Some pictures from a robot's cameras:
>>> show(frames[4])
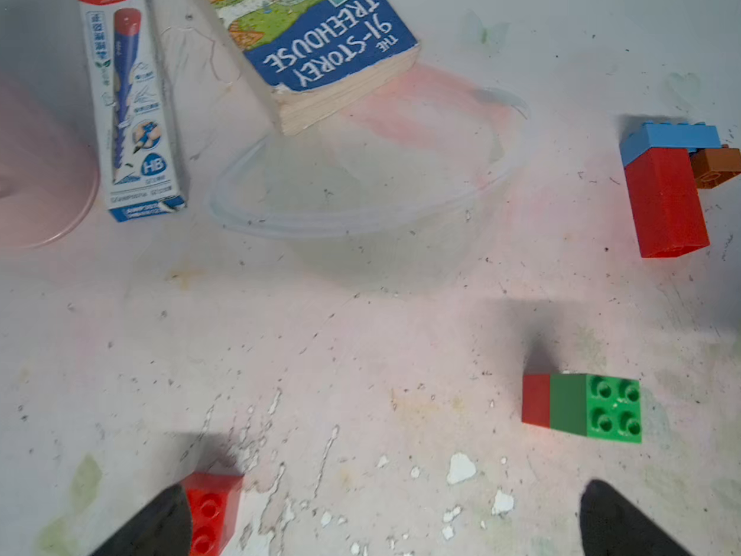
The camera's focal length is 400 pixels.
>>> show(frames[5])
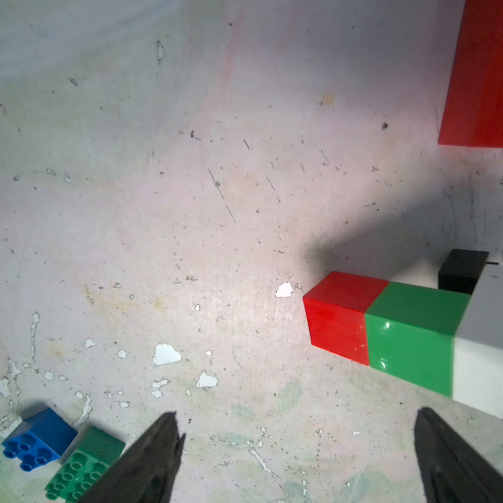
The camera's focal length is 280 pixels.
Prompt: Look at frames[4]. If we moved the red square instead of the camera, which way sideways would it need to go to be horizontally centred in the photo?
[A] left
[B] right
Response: B

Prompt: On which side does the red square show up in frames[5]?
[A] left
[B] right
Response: B

